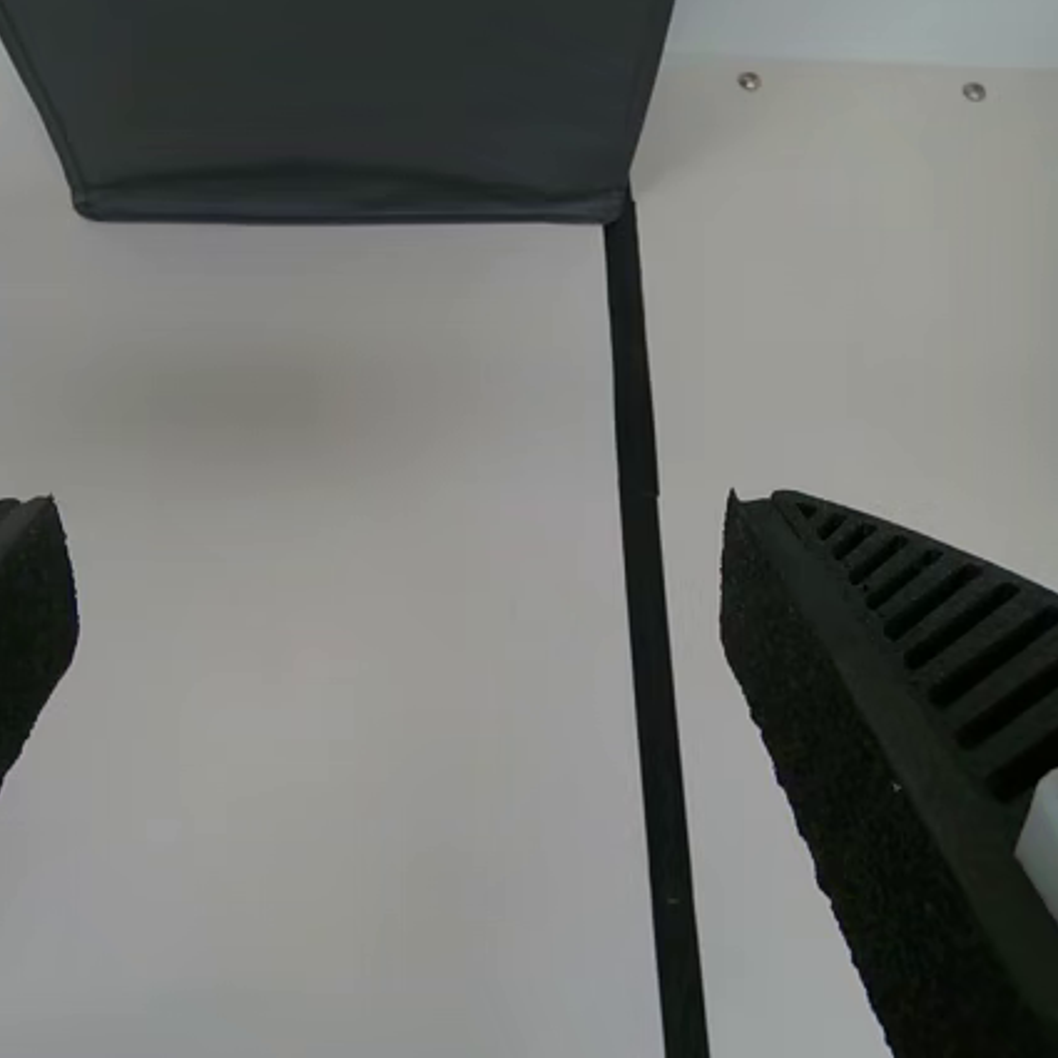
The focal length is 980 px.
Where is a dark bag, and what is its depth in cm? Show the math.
Pixel: (242, 38)
Endpoints: (6, 42), (660, 42)
Apparent size = 660 - 6 = 654 px
Physical size ≈ 28.9 cm
Distance = focal length * physical size / apparent size = 980 * 28.9 / 654 = 43.3 cm
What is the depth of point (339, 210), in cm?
52.2
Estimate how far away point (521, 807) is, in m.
0.408
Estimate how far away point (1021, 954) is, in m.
0.058
